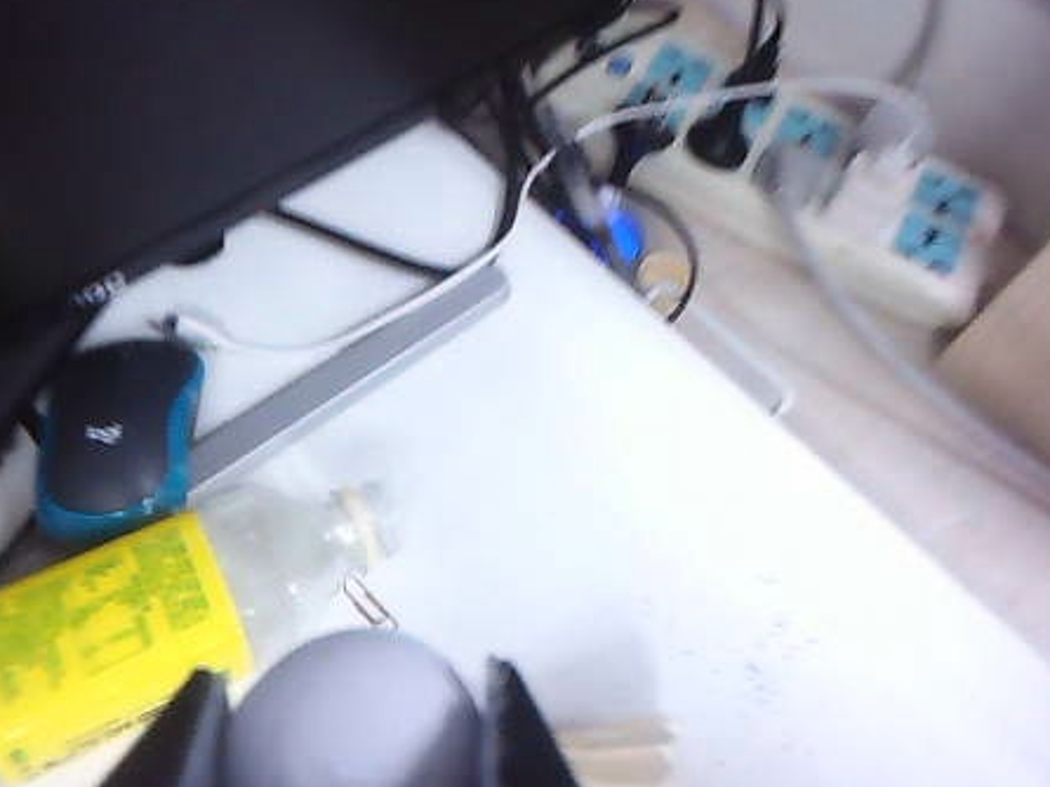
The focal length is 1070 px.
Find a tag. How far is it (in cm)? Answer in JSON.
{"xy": [69, 656], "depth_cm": 33.4}
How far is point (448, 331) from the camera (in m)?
0.481
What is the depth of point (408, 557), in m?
0.425
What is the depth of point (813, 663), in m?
0.424
